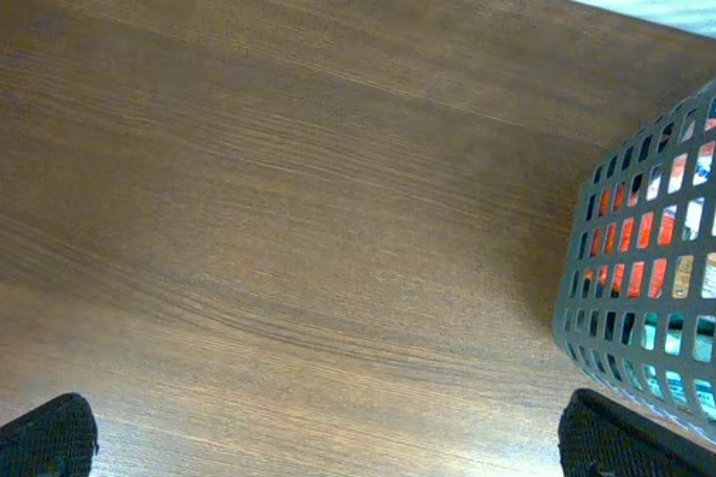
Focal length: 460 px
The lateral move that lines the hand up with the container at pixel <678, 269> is 200 mm right.
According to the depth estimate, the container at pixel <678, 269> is 269 mm from the camera.
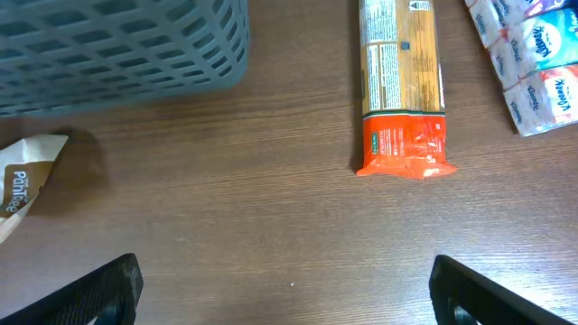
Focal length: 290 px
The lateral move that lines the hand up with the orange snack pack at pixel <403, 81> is 124 mm right.
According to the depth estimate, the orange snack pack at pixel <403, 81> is 314 mm from the camera.
